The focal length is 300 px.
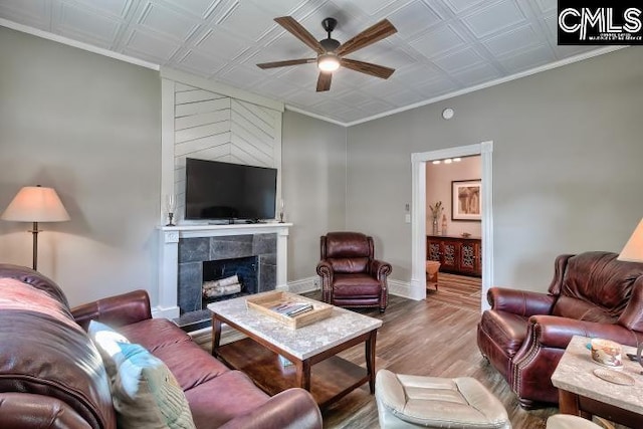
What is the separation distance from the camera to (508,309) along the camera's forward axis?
2.54 meters

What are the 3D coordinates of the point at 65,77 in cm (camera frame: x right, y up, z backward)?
(-247, 132, -294)

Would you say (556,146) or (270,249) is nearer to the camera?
(556,146)

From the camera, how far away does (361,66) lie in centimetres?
269

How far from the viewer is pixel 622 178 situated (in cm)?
295

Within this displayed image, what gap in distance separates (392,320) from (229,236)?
7.45ft

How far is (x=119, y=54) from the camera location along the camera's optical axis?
10.5 feet

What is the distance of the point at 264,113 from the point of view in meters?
4.35

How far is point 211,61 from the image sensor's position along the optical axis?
332 cm

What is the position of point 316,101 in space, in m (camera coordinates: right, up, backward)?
(-0.07, 1.66, -4.48)

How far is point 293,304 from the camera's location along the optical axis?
8.00 ft

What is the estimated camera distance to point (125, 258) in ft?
10.8

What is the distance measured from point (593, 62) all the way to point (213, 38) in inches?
150

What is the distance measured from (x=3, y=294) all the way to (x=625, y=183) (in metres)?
4.53

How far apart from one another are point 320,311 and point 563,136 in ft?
10.6

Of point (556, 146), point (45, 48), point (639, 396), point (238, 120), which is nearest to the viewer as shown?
point (639, 396)

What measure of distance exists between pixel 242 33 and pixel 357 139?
2.97 meters

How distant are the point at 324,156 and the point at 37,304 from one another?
14.5 feet

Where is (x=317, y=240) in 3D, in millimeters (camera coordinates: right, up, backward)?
(-59, -441, -5125)

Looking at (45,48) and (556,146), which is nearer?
(45,48)

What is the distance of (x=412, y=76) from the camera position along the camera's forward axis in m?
3.64

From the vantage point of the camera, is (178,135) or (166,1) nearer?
(166,1)

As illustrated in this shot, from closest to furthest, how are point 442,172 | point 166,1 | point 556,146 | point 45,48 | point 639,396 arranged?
1. point 639,396
2. point 166,1
3. point 45,48
4. point 556,146
5. point 442,172
